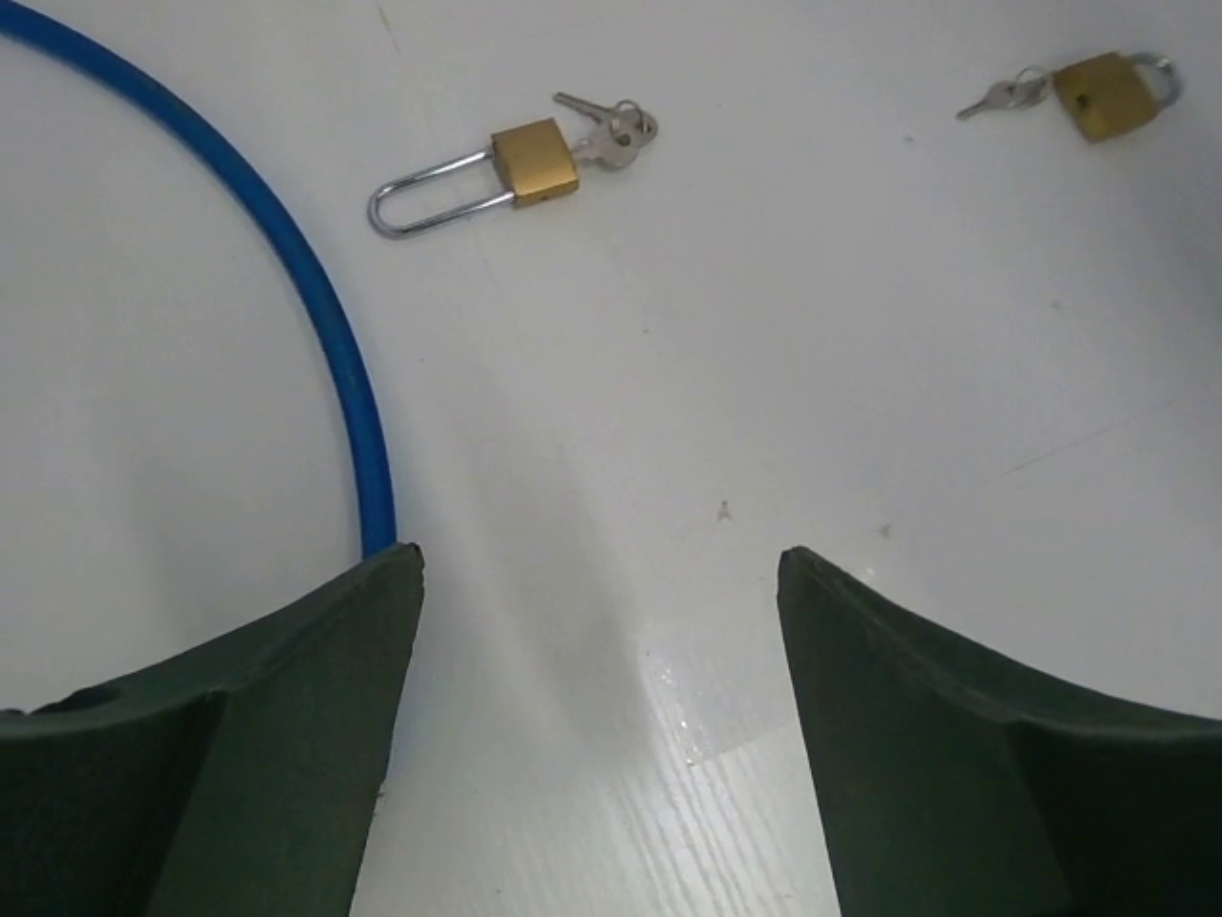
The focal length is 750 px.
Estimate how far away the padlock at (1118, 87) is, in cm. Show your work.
Real size ~ 3.7 cm
Endpoints: (1106, 54), (1133, 128)
Size in the image = sqrt((1133 - 1106)**2 + (128 - 54)**2) = 79 px
Distance = focal length * real size / size in the image = 750 * 3.7 / 79 = 35.1 cm
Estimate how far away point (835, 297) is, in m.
0.297
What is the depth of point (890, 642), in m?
0.095
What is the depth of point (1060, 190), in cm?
32.3
